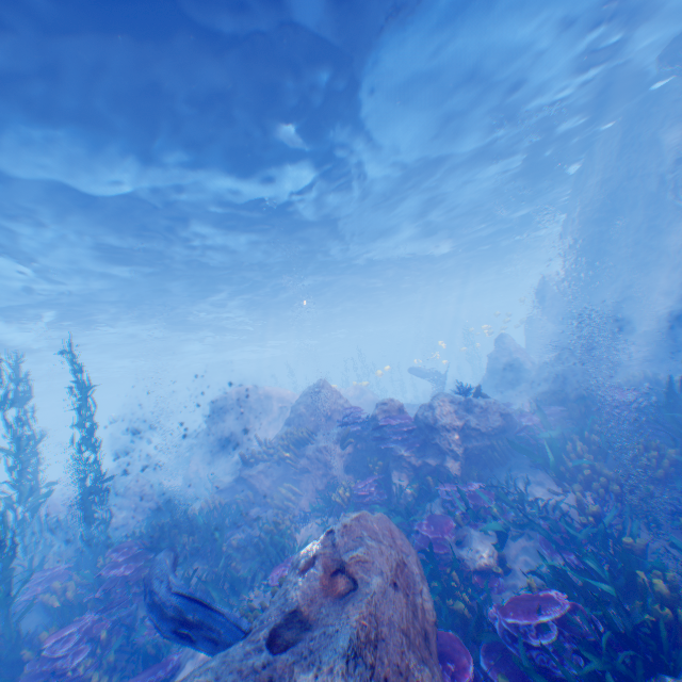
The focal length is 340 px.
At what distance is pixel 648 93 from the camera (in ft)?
44.2

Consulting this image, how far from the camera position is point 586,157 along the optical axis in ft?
55.7

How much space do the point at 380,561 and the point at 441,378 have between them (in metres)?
20.0

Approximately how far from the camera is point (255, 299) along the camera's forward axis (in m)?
28.7

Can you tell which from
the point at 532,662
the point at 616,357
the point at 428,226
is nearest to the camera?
the point at 532,662

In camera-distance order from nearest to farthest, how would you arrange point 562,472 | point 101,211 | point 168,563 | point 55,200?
1. point 168,563
2. point 562,472
3. point 55,200
4. point 101,211

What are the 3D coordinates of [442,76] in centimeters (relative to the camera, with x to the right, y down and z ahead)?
(312, -811, 1045)

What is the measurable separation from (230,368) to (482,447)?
68.6m

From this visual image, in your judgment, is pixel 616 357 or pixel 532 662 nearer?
pixel 532 662

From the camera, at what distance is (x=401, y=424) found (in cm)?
1092

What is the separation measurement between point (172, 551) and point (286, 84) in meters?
11.6

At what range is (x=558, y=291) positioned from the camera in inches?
857

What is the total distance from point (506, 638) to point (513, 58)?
1427 centimetres

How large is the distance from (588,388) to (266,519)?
38.6 ft

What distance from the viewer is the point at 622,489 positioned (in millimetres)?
6996

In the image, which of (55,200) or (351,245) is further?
(351,245)

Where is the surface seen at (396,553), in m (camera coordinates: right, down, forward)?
(0.85, 3.23, 5.18)

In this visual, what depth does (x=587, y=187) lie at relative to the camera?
678 inches

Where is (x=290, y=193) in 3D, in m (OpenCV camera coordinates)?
(-2.18, -6.36, 14.70)

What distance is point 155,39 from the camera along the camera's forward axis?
769 centimetres

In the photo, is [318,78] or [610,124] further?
[610,124]

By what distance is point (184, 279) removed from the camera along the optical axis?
21234 mm

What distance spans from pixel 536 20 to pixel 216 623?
50.5 ft
